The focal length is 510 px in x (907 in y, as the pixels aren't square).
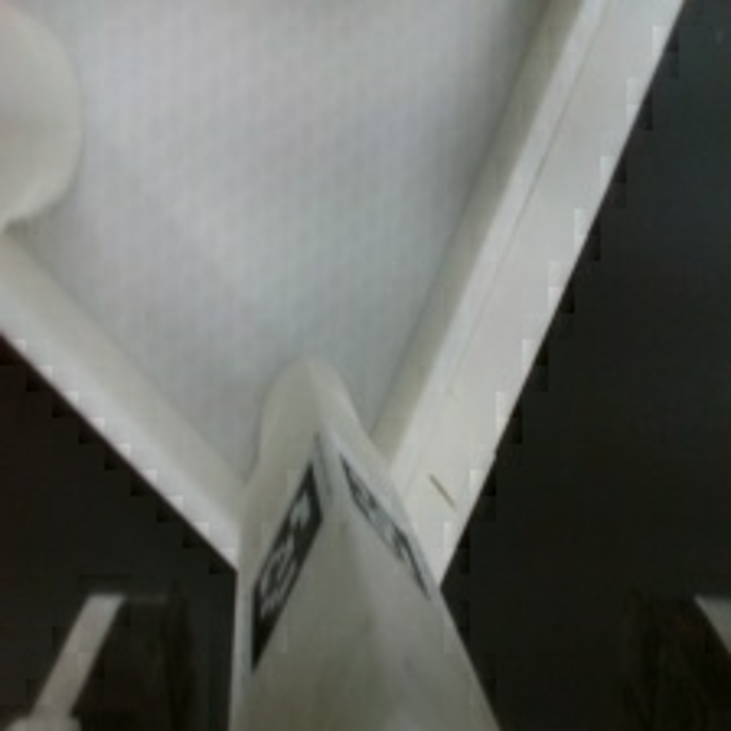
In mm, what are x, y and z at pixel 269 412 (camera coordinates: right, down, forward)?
(-34, 10, 172)

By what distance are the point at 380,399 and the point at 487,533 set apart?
0.056 meters

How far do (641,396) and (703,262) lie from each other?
4.0cm

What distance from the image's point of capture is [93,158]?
0.160m

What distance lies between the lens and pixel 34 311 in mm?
149

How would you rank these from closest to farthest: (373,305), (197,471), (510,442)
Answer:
(197,471)
(373,305)
(510,442)

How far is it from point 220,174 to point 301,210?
27 millimetres

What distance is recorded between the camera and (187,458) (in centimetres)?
16.1

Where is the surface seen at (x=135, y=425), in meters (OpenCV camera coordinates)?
(-0.069, 0.011, 0.153)

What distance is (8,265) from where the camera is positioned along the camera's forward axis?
0.151 metres

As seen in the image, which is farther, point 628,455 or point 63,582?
point 628,455

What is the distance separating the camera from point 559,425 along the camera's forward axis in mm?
205

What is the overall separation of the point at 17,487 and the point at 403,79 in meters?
0.147

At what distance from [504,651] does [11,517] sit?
0.181 metres

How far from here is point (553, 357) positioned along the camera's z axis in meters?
0.201

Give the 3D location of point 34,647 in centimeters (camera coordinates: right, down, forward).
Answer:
(-11.3, 5.5, 17.4)

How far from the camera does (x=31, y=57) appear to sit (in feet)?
0.496

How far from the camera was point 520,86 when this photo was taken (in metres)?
0.176

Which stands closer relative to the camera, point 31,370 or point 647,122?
point 31,370

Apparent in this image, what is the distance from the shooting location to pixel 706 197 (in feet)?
0.682

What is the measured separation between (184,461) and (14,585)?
0.067m

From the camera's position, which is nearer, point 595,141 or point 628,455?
point 595,141

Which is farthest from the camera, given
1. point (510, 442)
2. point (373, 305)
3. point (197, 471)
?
point (510, 442)
